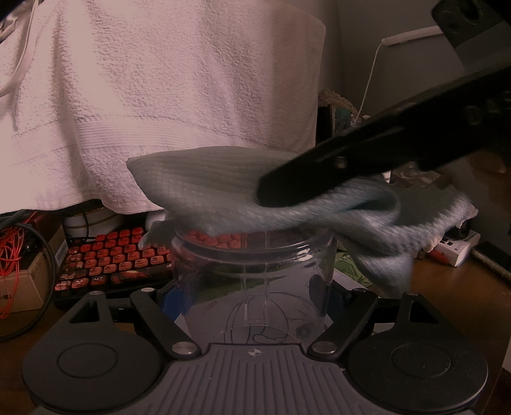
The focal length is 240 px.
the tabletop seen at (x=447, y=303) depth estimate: 7.3 in
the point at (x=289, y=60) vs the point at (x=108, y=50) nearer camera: The point at (x=108, y=50)
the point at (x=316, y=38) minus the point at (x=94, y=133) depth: 6.0 in
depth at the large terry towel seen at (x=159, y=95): 10.6 in
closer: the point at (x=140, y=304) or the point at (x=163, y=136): The point at (x=140, y=304)
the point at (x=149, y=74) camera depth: 9.8 in
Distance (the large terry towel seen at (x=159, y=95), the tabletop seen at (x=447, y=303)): 17.1 in
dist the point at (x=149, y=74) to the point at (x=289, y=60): 9.7 in
